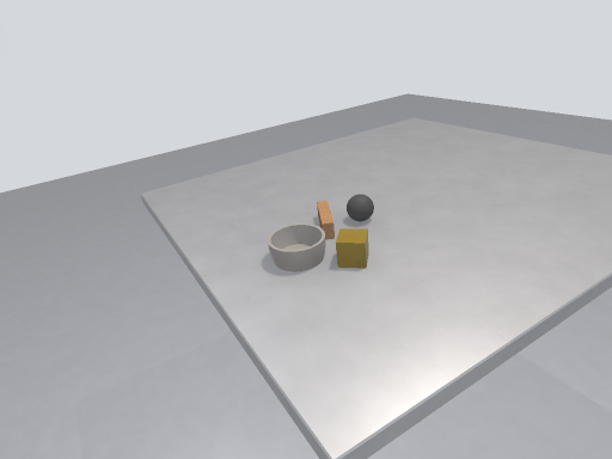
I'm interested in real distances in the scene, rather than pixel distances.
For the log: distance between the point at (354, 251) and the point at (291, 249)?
5.1in
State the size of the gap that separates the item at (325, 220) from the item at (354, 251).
2.0in
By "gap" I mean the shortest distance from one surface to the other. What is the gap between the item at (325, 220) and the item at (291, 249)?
0.8in
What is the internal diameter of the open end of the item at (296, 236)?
3.4in
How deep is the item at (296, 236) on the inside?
1.4in
